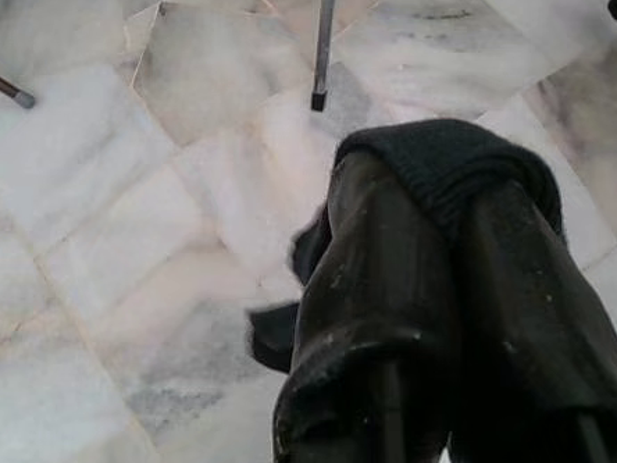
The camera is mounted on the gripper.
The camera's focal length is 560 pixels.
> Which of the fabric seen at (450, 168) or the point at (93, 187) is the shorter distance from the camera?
the fabric seen at (450, 168)
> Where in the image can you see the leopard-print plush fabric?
not in frame
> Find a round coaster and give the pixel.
no round coaster visible
